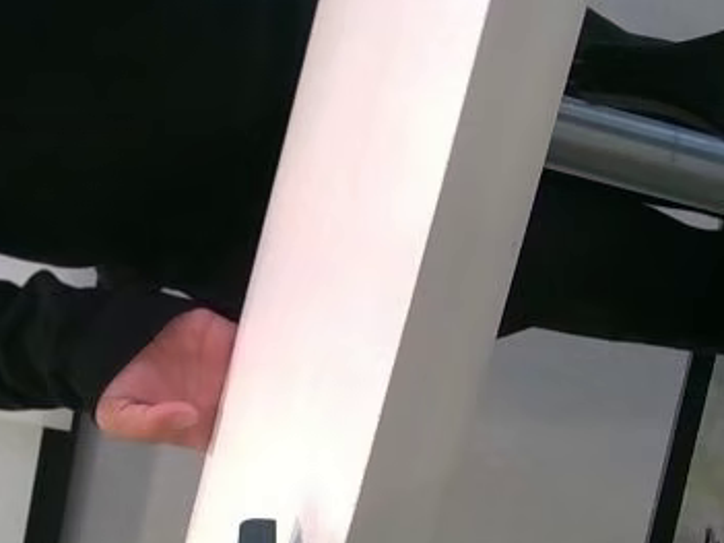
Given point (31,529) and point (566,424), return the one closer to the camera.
point (31,529)
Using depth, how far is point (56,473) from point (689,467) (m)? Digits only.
1.05
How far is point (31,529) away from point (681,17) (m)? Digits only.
1.33
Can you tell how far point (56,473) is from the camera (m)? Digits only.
1.21
